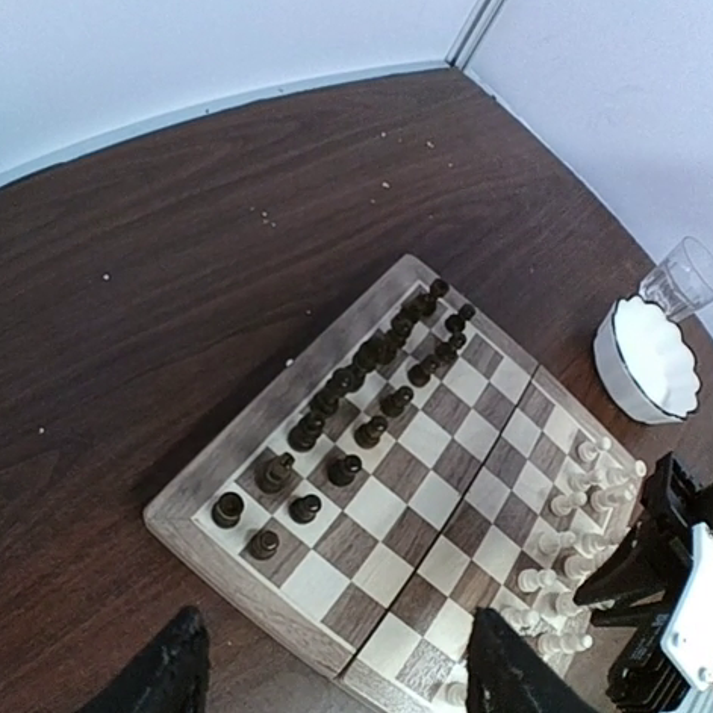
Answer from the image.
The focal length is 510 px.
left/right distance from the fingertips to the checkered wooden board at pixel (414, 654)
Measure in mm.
45 right

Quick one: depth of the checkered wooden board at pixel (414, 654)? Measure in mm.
269

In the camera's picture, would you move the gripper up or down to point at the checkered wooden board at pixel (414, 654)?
down

